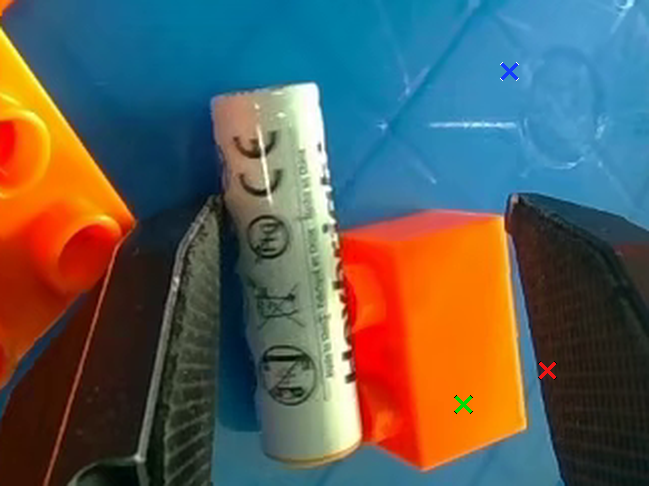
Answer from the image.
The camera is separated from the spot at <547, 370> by 107 millimeters.
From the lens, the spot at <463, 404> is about 108 millimeters away.
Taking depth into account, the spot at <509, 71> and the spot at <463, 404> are 54 millimeters apart.
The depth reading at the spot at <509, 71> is 128 millimeters.
